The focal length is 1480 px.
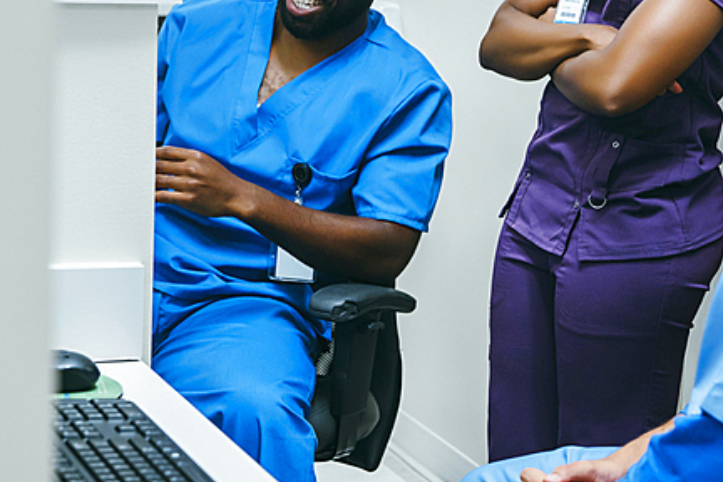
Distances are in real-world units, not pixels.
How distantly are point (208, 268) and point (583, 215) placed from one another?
0.55m

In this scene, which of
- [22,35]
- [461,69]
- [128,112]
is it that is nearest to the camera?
[22,35]

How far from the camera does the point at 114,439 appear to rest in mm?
1338

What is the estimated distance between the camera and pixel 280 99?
2.22 m

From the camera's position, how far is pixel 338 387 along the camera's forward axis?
214 centimetres

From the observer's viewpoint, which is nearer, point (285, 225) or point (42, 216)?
point (42, 216)

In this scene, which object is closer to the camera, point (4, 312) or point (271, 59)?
point (4, 312)

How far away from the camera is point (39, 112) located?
1.64 feet

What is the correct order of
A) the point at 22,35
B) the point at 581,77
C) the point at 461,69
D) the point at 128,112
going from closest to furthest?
the point at 22,35
the point at 128,112
the point at 581,77
the point at 461,69

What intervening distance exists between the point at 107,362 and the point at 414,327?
6.55 ft

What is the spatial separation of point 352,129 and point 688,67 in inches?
19.8

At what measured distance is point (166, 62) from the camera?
2299 millimetres

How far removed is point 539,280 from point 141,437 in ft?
3.30

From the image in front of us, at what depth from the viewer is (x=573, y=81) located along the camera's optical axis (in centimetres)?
209

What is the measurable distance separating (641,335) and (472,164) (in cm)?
120

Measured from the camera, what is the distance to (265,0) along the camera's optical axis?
7.72ft

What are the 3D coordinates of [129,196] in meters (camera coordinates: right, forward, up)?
(-0.26, 1.70, 0.05)

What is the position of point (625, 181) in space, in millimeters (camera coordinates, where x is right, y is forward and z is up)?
(381, 2125, 86)

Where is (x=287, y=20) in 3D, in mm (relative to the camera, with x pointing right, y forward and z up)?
(-116, 2302, 343)

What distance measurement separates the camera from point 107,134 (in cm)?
168

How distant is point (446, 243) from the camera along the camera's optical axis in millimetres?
3419

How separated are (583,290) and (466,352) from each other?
1229mm

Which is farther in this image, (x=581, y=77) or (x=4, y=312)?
(x=581, y=77)
